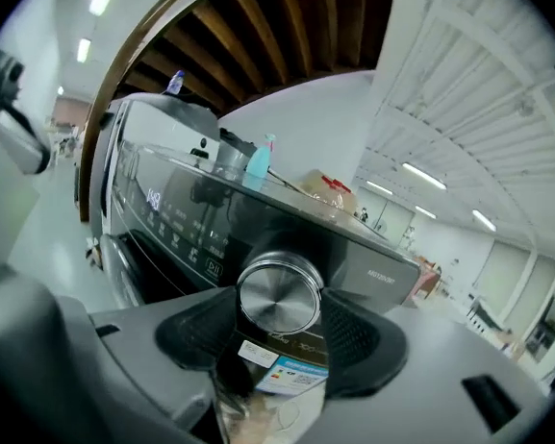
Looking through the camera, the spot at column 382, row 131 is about 89 inches away.
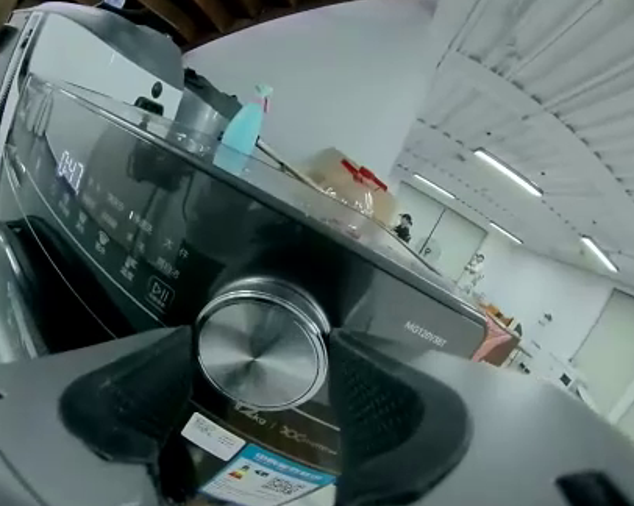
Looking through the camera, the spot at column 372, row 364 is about 3 inches away.
